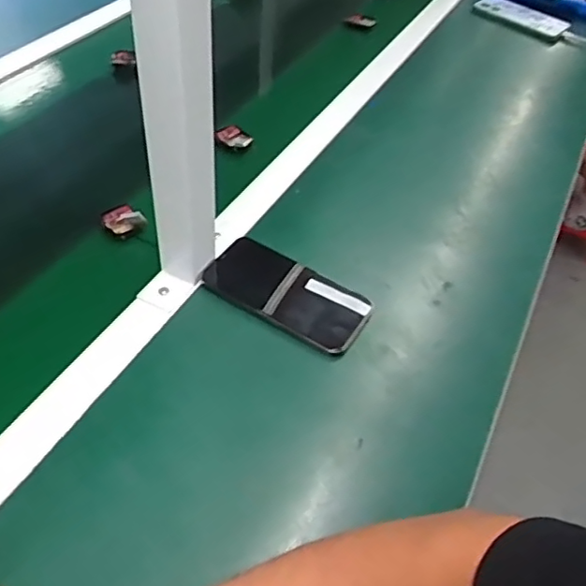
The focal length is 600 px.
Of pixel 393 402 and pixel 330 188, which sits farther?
pixel 330 188

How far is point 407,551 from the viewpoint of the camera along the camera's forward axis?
355 mm

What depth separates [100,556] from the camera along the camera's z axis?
408 millimetres

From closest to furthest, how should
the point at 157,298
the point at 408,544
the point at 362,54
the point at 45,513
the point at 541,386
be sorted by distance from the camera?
the point at 408,544
the point at 45,513
the point at 157,298
the point at 362,54
the point at 541,386

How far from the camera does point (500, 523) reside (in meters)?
0.360

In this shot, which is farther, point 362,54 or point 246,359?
point 362,54

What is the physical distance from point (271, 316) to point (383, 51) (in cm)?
53.4

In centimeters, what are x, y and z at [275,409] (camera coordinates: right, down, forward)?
(-1.4, 9.5, 48.8)

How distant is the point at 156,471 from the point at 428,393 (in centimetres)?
24.0

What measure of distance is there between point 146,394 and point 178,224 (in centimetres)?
15.1

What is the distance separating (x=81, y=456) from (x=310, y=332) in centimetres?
21.3

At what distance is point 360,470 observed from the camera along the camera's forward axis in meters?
0.471

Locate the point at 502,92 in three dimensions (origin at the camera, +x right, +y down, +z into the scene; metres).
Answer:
(0.335, -0.321, 0.955)

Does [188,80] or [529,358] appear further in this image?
[529,358]

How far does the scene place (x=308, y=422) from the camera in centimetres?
48.3

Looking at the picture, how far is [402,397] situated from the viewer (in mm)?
513

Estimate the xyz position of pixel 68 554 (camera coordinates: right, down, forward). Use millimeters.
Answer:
(-153, 179, 408)

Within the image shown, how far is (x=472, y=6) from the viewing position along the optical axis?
1.005 meters

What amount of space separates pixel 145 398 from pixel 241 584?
185mm

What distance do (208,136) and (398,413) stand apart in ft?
0.915

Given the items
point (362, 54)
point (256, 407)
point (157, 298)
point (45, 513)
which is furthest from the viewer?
point (362, 54)

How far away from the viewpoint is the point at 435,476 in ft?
1.611

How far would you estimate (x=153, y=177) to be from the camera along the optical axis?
1.646 feet
